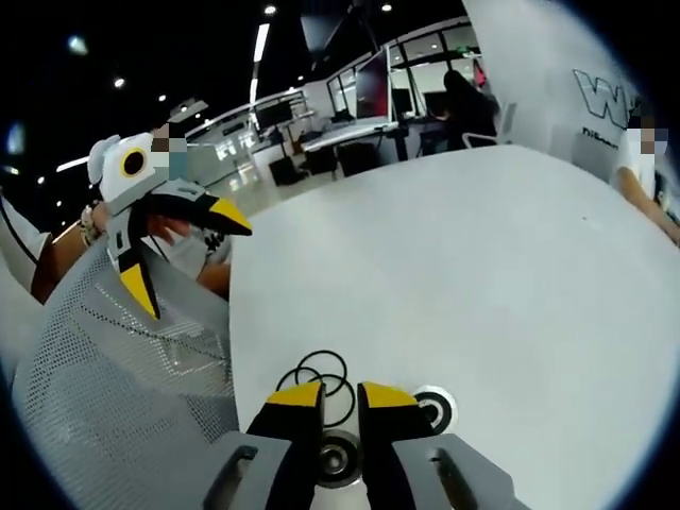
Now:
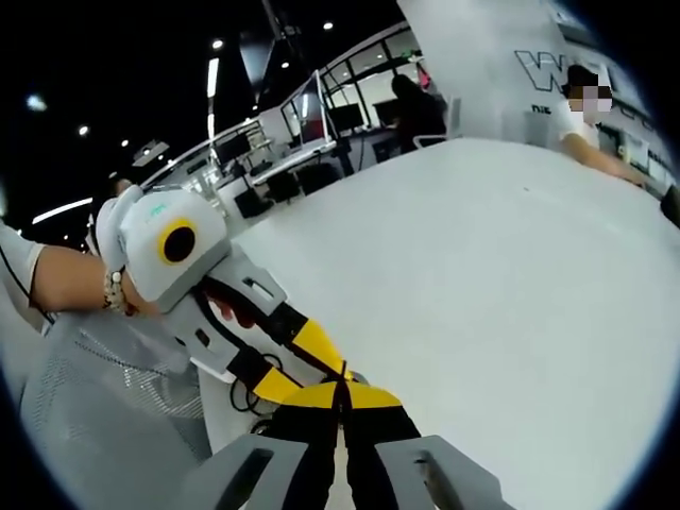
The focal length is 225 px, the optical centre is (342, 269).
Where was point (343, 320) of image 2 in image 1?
[418, 325]
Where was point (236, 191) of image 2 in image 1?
[271, 158]
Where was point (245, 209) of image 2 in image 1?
[279, 177]
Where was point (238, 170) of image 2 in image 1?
[276, 137]
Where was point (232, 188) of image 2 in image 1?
[267, 154]
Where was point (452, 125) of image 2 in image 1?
[503, 130]
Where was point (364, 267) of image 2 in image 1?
[438, 267]
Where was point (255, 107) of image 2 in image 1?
[301, 78]
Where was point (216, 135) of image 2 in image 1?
[257, 100]
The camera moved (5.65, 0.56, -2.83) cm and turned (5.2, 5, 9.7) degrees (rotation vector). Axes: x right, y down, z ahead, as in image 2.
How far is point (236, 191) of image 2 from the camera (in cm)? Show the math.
Match in image 1: (271, 158)
Lens distortion: too large to triangulate
Depth ≈ 319.7 cm
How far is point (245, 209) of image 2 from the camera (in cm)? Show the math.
Match in image 1: (279, 177)
Lens distortion: too large to triangulate
Depth ≈ 328.2 cm
